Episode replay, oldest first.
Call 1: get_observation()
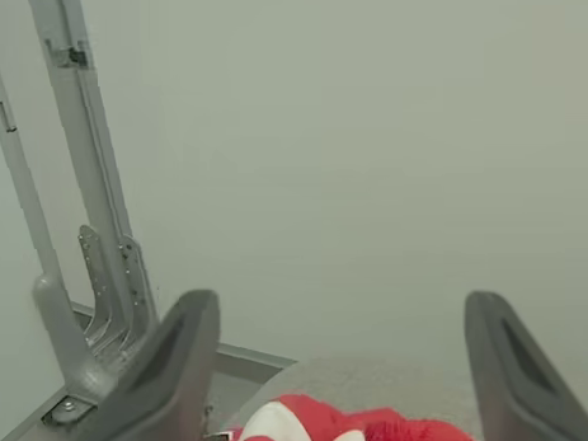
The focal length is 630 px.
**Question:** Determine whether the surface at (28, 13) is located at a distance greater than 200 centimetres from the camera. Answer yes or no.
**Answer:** no

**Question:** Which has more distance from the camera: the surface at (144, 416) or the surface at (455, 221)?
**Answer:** the surface at (455, 221)

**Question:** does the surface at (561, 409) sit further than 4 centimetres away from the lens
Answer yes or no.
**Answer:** yes

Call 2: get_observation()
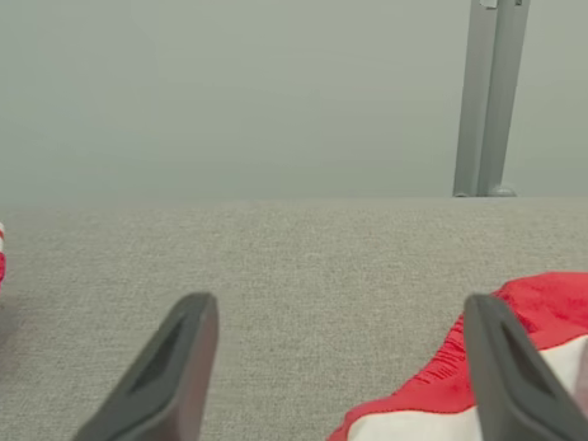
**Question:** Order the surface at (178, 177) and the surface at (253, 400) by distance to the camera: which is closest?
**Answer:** the surface at (253, 400)

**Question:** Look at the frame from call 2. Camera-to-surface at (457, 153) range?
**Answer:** 79.4 centimetres

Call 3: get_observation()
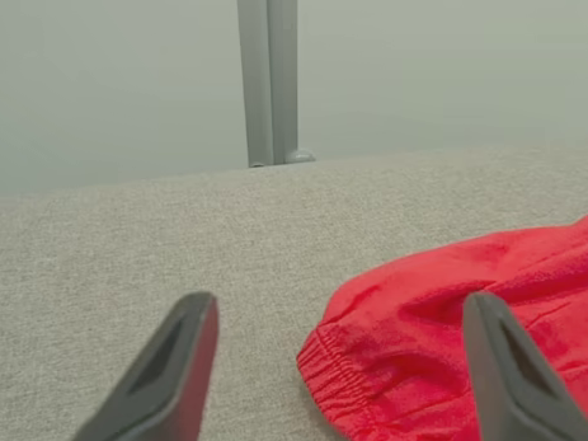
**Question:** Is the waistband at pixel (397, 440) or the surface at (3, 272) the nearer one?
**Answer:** the waistband at pixel (397, 440)

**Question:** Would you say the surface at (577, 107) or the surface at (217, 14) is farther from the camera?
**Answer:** the surface at (577, 107)

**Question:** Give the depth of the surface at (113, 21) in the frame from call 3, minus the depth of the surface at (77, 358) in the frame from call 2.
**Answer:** 36.4 centimetres

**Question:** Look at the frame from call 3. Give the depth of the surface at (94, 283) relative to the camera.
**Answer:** 31.2 centimetres

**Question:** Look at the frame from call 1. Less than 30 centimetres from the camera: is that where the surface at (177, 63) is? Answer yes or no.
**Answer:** no

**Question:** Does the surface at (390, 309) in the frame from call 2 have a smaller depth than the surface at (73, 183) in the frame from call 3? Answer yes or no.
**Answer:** yes

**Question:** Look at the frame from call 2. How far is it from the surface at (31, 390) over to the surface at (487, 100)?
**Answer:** 64.4 centimetres

